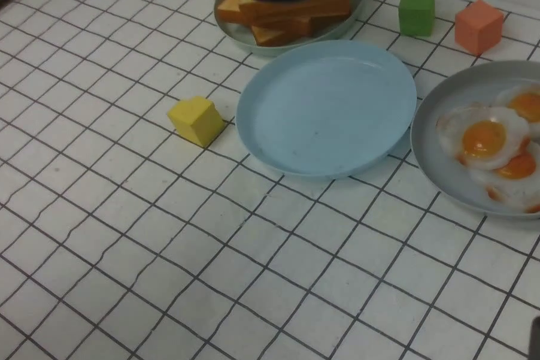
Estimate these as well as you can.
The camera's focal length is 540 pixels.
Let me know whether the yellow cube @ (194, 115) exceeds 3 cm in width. Yes.
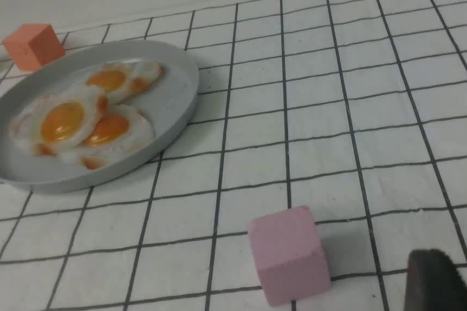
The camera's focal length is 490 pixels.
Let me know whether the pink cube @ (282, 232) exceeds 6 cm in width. No.
